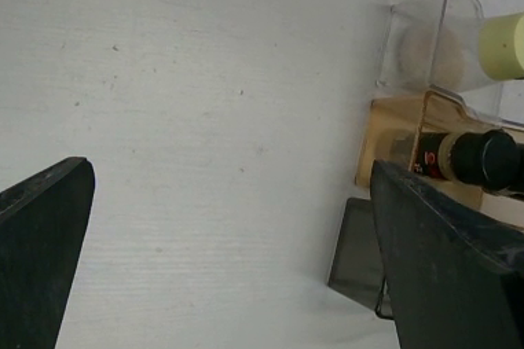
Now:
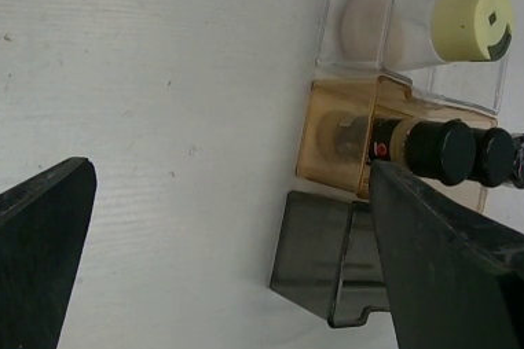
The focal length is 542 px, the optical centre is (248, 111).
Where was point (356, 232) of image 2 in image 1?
hidden
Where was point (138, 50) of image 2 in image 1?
[216, 63]
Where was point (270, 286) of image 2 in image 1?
[328, 284]
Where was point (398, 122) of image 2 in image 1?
[446, 135]
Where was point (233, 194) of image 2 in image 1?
[295, 194]
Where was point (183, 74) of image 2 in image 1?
[254, 86]
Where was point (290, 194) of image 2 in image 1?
[349, 200]
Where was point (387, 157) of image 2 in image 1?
[435, 165]
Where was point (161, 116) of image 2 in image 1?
[234, 119]
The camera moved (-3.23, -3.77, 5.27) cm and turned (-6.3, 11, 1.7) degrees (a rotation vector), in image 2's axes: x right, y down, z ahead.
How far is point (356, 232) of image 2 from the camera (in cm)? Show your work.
Match in image 1: hidden, so can't triangulate
Depth by eye ≈ 34.0 cm
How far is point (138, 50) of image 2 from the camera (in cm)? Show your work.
Match in image 1: (216, 63)
Lens distortion: small
Corrected for the turn = (216, 63) rotated by (6.3, -11, -1.7) degrees = (105, 2)
Parallax in y = 2 - 50 = -48 px
Pixels from centre = 2 - 111 = -109 px
Depth = (focal length * move down - pixels from centre * move ahead) / parallax = (542 * (-3.77) - (-109) * 5.27) / (-48) = (-2043.34 - (-574.43)) / (-48) = -1468.91 / (-48) = 30.6 cm
